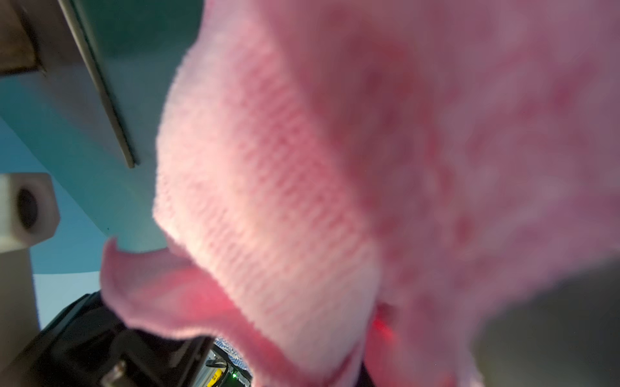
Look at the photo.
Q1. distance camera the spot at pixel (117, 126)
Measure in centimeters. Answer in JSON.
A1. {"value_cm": 14.0}

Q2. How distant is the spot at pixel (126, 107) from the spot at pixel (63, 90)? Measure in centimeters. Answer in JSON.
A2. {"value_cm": 7.9}

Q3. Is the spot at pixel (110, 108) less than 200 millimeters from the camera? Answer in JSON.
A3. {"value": true}

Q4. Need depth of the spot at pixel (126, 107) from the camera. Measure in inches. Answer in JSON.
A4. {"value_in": 4.9}

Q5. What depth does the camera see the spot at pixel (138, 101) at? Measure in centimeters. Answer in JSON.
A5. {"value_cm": 11.4}

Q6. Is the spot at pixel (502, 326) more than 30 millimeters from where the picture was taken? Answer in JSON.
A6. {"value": true}

